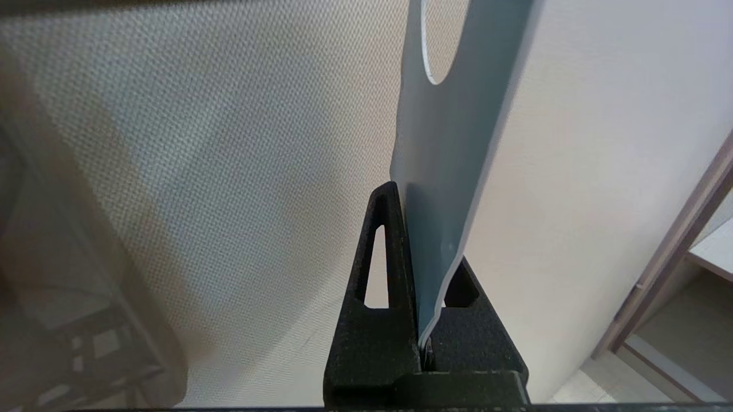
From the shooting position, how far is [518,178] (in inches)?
11.50

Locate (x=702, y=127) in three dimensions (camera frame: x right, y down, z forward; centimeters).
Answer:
(48.5, -12.2, 53.0)

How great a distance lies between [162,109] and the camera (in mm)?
124

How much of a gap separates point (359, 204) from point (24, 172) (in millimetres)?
135

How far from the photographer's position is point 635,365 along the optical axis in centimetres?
101.6

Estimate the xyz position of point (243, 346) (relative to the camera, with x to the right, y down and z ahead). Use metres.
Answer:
(-0.068, 0.075, 0.209)

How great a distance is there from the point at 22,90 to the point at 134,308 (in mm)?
89

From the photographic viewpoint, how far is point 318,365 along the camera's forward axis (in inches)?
10.44

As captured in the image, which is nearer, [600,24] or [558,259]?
[600,24]

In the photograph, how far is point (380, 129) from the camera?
7.28 inches

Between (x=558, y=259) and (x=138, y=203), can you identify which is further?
(x=558, y=259)

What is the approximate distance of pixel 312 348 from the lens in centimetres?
25.1

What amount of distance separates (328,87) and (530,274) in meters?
0.35

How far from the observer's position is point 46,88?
0.341 ft

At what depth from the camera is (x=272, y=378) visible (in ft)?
0.79

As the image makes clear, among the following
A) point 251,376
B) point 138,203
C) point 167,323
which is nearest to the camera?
point 138,203

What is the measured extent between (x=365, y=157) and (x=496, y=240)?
0.18m

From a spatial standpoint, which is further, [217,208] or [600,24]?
[600,24]

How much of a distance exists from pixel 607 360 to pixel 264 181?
123.5 centimetres

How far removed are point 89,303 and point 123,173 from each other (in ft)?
0.18

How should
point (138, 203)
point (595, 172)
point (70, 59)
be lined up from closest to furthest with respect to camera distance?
point (70, 59) < point (138, 203) < point (595, 172)

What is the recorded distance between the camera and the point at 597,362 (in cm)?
104.8

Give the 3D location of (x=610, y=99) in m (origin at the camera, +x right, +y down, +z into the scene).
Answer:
(0.211, -0.097, 0.318)
